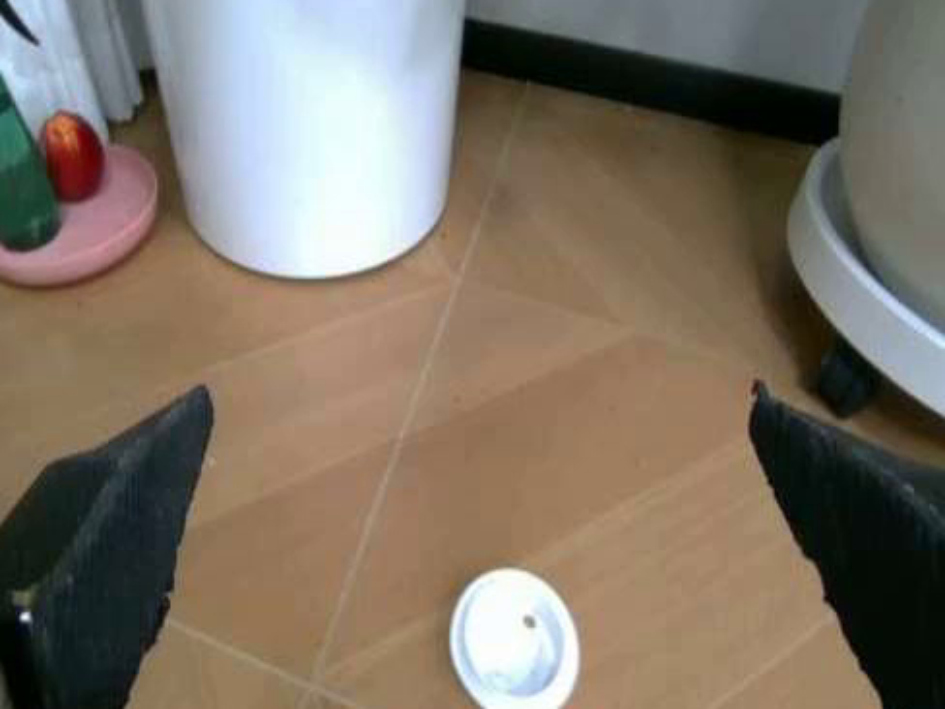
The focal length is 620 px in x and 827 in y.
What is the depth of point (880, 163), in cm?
58.0
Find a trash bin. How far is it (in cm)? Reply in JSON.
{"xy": [308, 45], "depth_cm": 56.8}
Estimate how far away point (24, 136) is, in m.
0.674
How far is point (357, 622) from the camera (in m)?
0.494
